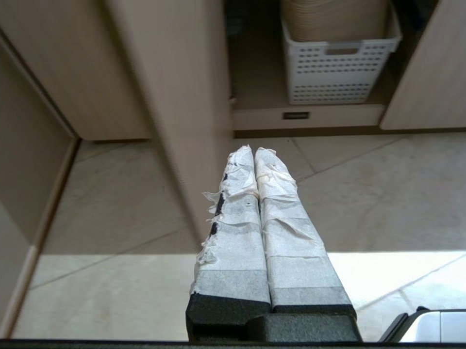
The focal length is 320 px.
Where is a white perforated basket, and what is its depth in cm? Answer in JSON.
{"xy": [333, 68], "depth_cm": 78.3}
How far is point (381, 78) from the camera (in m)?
0.866
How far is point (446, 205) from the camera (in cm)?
77.8
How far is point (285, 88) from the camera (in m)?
0.930
